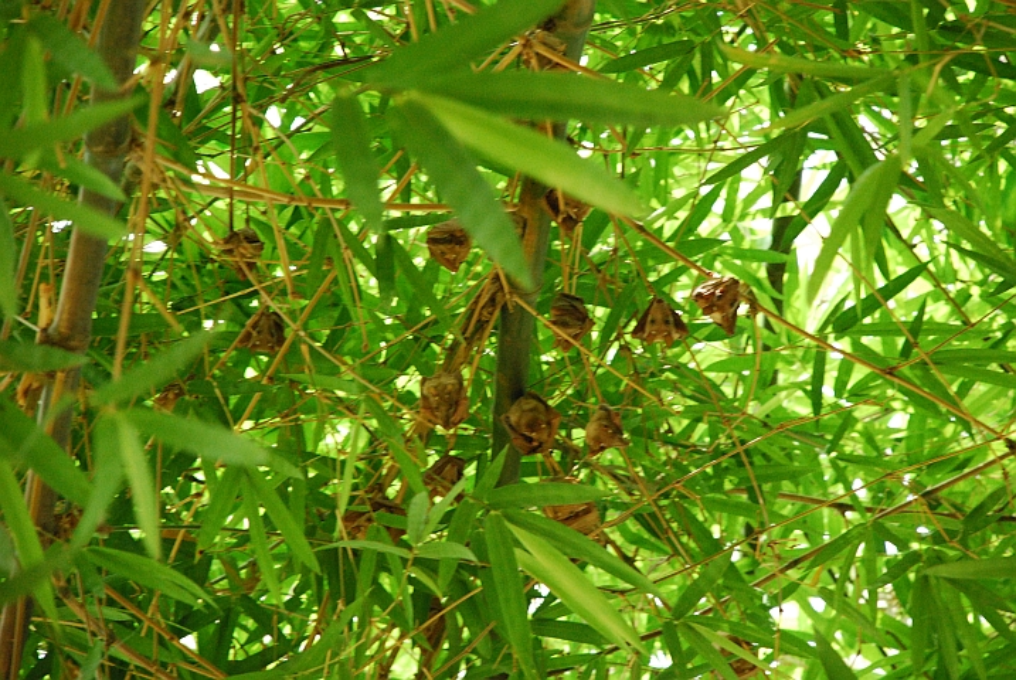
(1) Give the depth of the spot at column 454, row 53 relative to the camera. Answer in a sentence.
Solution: The distance from the camera to the spot at column 454, row 53 is 110.2cm.
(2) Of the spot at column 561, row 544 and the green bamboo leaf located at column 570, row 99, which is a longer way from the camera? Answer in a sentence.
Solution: When the spot at column 561, row 544 and the green bamboo leaf located at column 570, row 99 are compared by camera distance, the farther is the spot at column 561, row 544.
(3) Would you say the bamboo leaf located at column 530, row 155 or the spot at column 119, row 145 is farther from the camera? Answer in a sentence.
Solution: Of the bamboo leaf located at column 530, row 155 and the spot at column 119, row 145, the one with the larger depth is the spot at column 119, row 145.
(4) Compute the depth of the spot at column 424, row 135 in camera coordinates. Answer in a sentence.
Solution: The estimated depth of the spot at column 424, row 135 from the camera is 109.4cm.
